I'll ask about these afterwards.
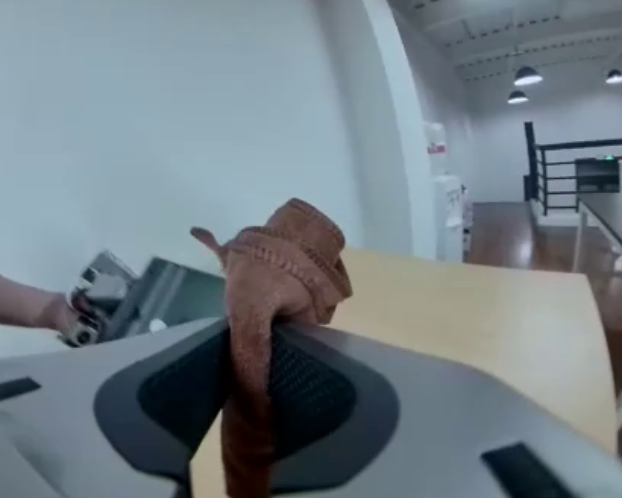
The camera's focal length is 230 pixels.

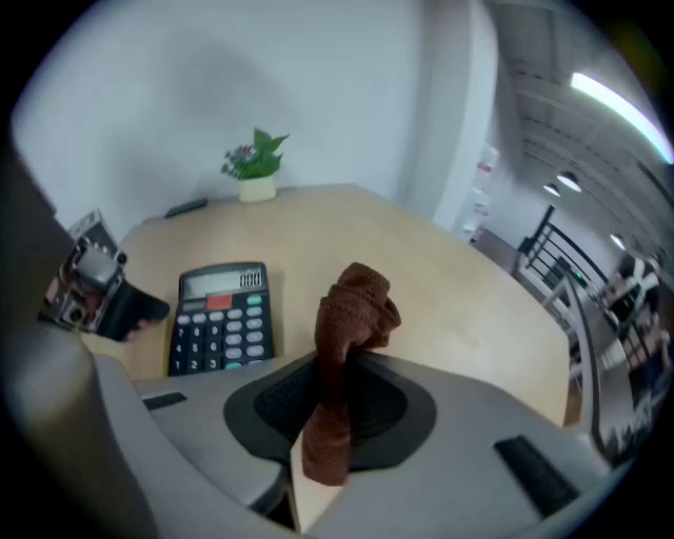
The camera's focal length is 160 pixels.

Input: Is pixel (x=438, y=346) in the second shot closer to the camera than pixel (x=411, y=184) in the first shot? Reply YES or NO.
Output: YES.
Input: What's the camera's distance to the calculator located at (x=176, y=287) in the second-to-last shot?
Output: Approx. 16.3 centimeters.
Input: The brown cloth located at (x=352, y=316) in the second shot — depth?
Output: Approx. 9.4 centimeters.
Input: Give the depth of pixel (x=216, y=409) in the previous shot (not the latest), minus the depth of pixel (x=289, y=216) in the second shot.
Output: -32.9 centimeters.
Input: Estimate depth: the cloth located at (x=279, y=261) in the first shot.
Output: Approx. 9.8 centimeters.
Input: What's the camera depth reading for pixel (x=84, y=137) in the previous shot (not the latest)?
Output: Approx. 40.4 centimeters.
